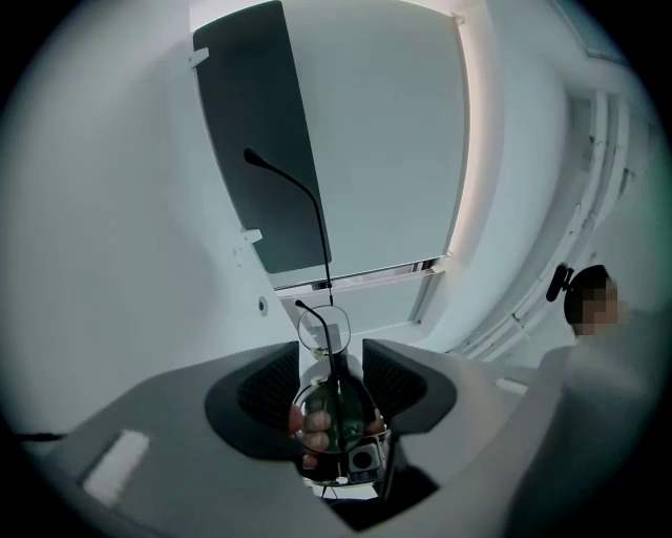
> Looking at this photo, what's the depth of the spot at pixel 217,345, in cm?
Roughly 27.2 cm from the viewpoint.
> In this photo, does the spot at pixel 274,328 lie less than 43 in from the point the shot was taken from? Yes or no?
yes
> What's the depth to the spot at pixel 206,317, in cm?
It's about 25.8 cm away.
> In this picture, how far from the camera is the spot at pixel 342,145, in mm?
Maybe 445 mm.
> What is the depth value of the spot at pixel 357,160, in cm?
48.0 cm.
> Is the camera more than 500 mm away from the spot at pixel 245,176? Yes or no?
no
